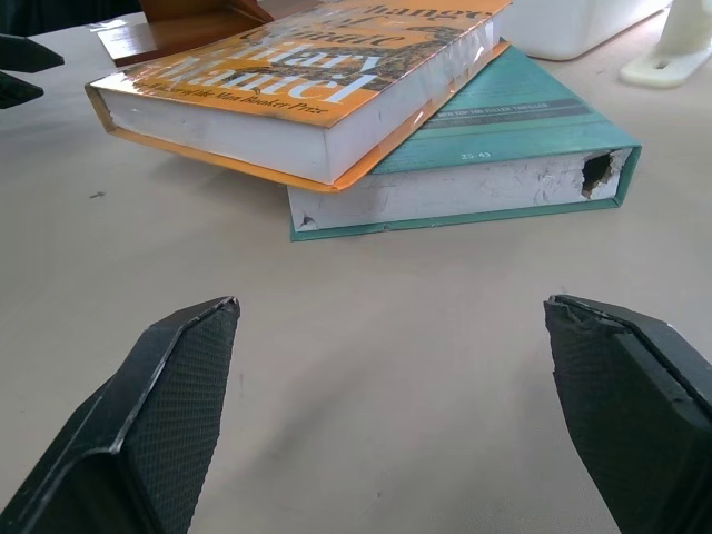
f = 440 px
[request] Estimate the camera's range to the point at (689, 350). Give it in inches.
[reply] 2.6 inches.
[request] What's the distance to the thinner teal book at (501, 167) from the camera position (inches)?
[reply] 7.2 inches.
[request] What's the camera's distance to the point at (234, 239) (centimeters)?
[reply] 19.3 centimeters.
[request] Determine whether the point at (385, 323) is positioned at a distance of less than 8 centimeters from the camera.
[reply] Nope.
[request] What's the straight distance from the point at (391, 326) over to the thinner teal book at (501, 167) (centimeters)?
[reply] 8.7 centimeters.
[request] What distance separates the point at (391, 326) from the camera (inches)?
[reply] 5.8 inches.
